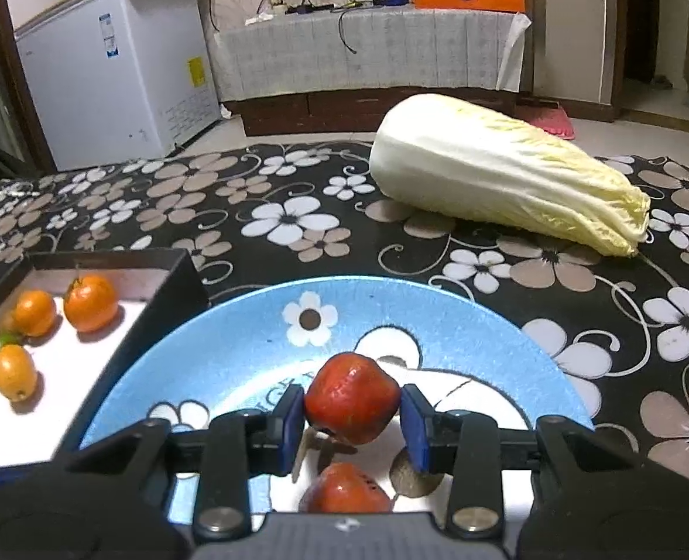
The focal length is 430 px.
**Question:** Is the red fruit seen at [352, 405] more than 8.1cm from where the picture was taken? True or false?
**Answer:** true

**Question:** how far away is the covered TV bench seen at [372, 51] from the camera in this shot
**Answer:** 148cm

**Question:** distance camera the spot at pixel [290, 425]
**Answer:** 11cm

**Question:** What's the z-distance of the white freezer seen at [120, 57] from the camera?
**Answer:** 147cm

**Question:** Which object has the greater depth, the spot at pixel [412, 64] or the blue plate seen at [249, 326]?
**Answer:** the spot at pixel [412, 64]

